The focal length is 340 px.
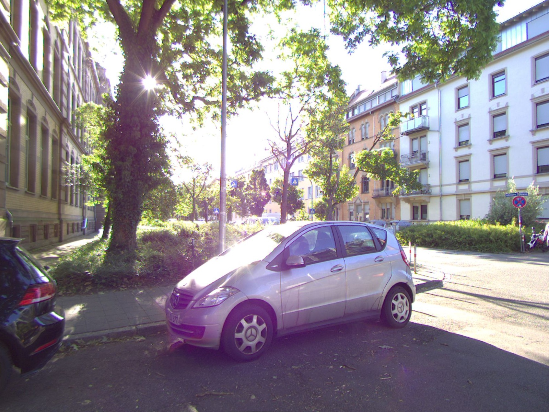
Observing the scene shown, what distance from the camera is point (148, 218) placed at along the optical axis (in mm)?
24731

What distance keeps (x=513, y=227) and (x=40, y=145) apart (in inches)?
941

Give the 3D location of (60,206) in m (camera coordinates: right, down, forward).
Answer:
(-11.96, 0.01, 18.39)

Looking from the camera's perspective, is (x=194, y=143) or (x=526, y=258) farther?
(x=194, y=143)

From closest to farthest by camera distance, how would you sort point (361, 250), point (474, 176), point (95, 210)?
point (361, 250), point (474, 176), point (95, 210)

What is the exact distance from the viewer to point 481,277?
9.40m

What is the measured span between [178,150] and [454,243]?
17.1 metres

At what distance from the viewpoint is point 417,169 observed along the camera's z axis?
36.3 metres

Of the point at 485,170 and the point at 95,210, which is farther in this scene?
the point at 95,210

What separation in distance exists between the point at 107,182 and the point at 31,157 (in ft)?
23.5

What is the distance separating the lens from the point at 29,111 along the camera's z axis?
13326mm

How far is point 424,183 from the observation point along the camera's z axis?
3506 centimetres

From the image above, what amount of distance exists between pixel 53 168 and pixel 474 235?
901 inches

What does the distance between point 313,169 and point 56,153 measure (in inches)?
834

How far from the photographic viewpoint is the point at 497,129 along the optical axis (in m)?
31.9

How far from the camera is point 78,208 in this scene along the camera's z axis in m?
25.8

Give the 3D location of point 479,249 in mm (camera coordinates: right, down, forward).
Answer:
(10504, 2133, 17782)

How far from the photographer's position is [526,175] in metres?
26.7

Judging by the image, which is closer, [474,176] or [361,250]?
[361,250]

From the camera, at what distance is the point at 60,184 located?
18.4m

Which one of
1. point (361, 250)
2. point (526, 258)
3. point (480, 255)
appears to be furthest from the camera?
point (480, 255)

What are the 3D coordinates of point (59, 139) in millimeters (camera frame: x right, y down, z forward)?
(-11734, -3502, 17978)

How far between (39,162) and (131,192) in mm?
9027
